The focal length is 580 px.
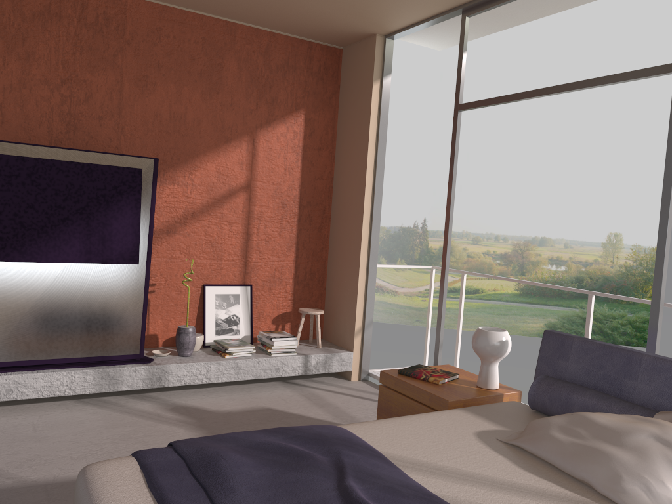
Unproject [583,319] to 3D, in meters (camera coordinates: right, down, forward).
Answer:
(9.04, 2.48, 21.23)

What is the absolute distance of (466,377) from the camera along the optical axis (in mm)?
3574

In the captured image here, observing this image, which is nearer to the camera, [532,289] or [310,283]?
[310,283]

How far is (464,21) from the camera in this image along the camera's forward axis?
444cm

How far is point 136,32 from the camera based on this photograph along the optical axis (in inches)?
186

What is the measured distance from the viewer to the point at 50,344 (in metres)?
4.14

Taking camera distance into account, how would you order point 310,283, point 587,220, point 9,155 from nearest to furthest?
1. point 9,155
2. point 310,283
3. point 587,220

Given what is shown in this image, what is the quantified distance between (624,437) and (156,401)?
3363 millimetres

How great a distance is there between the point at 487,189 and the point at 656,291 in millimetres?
19051

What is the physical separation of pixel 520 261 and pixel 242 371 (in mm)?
18322

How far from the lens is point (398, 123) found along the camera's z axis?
71.9 ft

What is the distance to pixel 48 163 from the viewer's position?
411 centimetres

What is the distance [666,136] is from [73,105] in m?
21.3

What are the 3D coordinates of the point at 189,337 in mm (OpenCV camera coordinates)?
(-1190, 695, 4721)

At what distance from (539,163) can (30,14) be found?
19.5m

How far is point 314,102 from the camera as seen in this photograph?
5.59 m

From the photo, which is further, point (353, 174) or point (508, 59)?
point (508, 59)

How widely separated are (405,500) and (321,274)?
3.98 meters

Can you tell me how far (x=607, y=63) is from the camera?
20.7m

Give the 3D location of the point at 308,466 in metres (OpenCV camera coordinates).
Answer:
(-0.10, 0.75, 2.04)

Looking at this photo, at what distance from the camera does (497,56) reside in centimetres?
2129

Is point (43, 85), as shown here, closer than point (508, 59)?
Yes

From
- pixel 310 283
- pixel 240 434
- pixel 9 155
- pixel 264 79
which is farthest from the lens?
pixel 310 283
